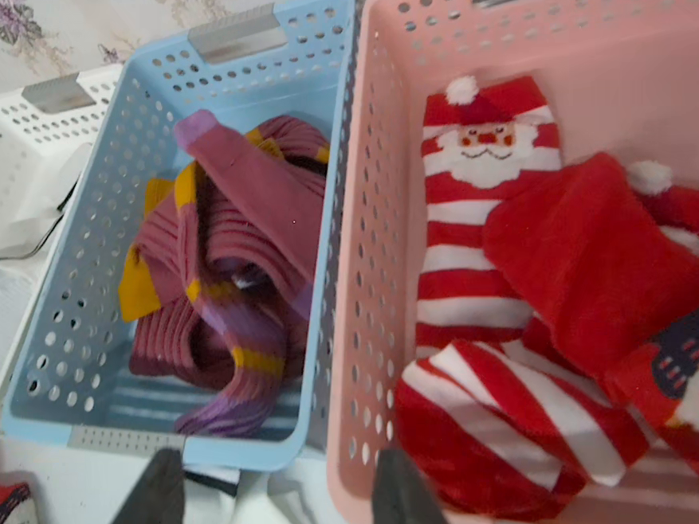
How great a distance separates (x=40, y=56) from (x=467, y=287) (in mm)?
513

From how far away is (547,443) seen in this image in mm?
264

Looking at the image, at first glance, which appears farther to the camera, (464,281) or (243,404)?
(464,281)

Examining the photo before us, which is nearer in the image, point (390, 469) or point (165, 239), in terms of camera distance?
point (390, 469)

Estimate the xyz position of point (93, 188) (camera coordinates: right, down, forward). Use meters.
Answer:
(-0.198, -0.053, 0.386)

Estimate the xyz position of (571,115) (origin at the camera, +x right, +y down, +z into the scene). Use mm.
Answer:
(138, -89, 357)

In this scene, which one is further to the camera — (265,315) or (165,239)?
(165,239)

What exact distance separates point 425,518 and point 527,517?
0.714 ft

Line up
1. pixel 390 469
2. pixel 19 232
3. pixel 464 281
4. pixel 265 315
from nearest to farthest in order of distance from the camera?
pixel 390 469
pixel 464 281
pixel 265 315
pixel 19 232

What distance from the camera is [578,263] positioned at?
28.0 centimetres

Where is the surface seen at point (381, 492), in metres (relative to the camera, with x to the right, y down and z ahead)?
(0.004, 0.034, 0.096)

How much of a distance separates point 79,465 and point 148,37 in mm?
370

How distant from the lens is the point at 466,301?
0.32 meters

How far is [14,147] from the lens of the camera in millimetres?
531

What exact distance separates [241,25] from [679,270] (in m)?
0.31

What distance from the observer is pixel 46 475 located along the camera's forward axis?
0.40 metres

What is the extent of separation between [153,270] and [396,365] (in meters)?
0.19

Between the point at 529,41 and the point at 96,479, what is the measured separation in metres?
0.41

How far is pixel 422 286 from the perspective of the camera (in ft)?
1.09

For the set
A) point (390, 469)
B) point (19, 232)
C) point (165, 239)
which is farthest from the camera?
point (19, 232)

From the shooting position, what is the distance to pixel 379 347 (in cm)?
30.2

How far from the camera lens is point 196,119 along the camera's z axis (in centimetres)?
34.1

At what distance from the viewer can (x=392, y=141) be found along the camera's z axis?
0.35m
